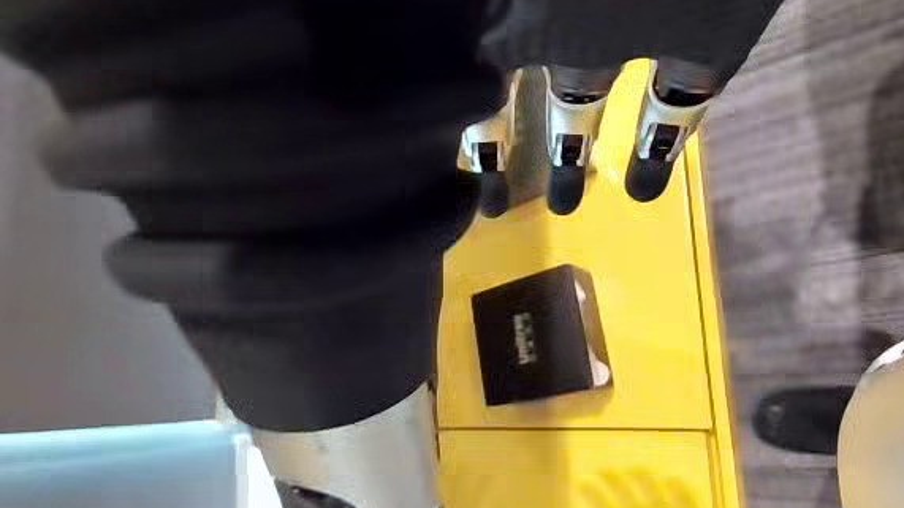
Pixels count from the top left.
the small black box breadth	0.11 m
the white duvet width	no white duvet visible
